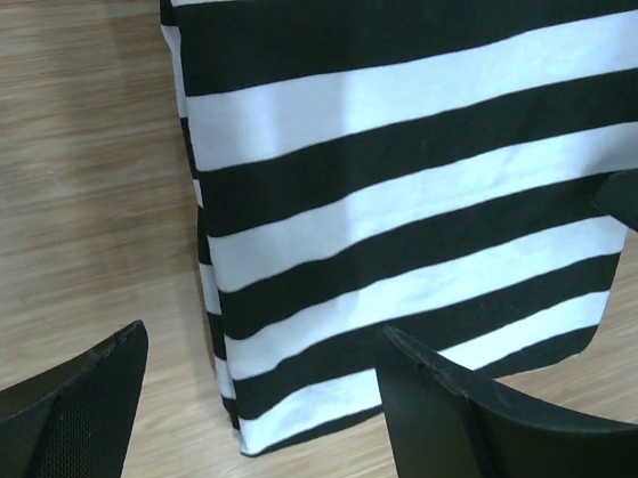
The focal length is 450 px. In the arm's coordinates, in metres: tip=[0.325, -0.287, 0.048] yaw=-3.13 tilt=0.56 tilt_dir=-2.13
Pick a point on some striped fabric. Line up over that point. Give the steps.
Striped fabric: at (401, 160)
Going straight down, the gripper lands at: (261, 327)
Offset right in the image ≈ 0.051 m
Offset up in the image ≈ 0.052 m
Image right, in the arm's axes = (cos(yaw), sin(yaw)) = (cos(-3.13), sin(-3.13)) = (-1.000, -0.012)
Image up, in the arm's axes = (-sin(yaw), cos(yaw)) = (0.012, -1.000)
Move = offset right × image right + offset up × image up = 0.051 × (-1.000, -0.012) + 0.052 × (0.012, -1.000) = (-0.050, -0.053) m
Goal = tip + move = (0.325, -0.287) + (-0.050, -0.053) = (0.275, -0.340) m
Distance to move = √((-0.050)² + (-0.053)²) = 0.073 m
Already lined up (within 0.02 m)? 0.073 ≥ 0.02, so no
